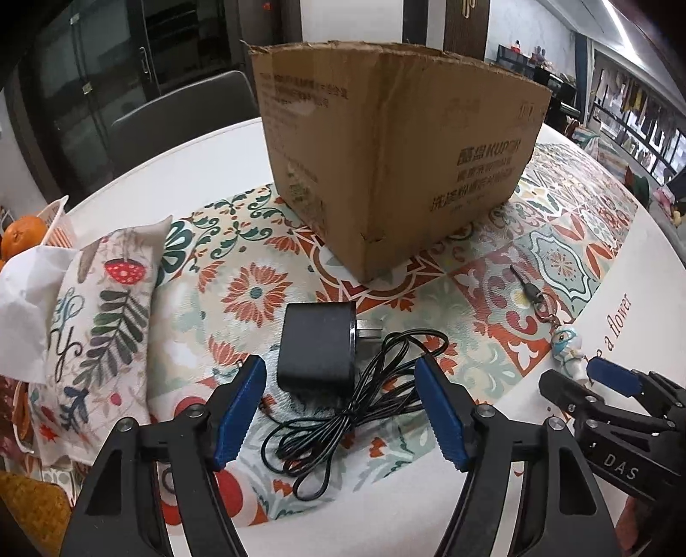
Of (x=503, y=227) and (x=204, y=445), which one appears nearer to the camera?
(x=204, y=445)

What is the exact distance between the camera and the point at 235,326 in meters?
0.172

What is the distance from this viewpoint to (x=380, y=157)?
4.21 inches

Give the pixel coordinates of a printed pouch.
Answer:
(99,309)

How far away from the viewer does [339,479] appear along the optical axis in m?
0.117

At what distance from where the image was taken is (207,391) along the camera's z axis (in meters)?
0.145

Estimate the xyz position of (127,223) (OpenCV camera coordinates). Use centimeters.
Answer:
(-28.2, -9.0, 25.7)

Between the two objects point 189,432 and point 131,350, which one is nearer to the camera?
point 189,432

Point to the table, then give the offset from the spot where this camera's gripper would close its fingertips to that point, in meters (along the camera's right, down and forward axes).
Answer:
[180,172], offset (-0.243, -0.217, 0.189)

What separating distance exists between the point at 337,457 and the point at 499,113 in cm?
23.7

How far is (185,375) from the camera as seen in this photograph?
0.151 metres

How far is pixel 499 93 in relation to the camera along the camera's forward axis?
0.107m

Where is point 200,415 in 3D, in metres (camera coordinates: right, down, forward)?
(-0.045, 0.040, 0.070)

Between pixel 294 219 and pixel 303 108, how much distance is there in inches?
4.67

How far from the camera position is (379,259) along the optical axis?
174mm

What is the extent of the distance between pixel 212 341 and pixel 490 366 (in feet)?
0.624

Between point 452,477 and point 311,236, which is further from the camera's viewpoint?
point 311,236

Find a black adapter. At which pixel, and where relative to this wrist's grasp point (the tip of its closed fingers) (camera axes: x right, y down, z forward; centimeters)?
(317, 345), offset (-1.1, -0.7, 0.4)

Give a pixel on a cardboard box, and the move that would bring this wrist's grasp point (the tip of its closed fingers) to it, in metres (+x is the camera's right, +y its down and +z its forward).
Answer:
[386, 172], offset (0.022, -0.092, -0.014)

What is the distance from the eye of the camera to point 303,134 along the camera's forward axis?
0.139 metres

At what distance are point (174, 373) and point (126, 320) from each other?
5.0cm
